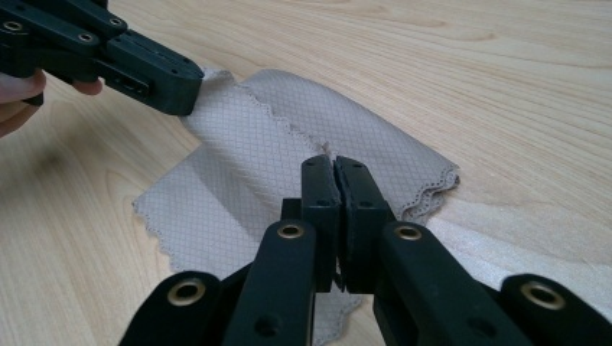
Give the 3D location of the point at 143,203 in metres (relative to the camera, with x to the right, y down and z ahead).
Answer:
(-0.092, 0.017, 0.178)

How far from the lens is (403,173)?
12.9cm

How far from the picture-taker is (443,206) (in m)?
0.14

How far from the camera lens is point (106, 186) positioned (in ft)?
0.65

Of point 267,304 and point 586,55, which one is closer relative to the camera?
point 267,304

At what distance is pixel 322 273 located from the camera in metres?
0.08

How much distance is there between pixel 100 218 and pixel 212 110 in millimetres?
103

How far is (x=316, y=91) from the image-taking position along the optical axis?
0.17 m

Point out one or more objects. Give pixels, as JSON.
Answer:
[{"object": "cloth", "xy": [238, 179]}]

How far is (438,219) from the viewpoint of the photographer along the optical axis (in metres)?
0.14

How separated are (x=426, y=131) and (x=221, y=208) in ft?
0.38

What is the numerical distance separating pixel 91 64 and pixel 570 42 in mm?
248

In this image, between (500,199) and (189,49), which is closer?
(500,199)

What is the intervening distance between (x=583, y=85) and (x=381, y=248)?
0.17 meters

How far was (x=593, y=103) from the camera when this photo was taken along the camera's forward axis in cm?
15.3

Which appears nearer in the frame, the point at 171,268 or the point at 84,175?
the point at 171,268

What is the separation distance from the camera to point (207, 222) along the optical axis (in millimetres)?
166

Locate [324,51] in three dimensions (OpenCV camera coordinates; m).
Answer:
(0.014, -0.089, 0.226)
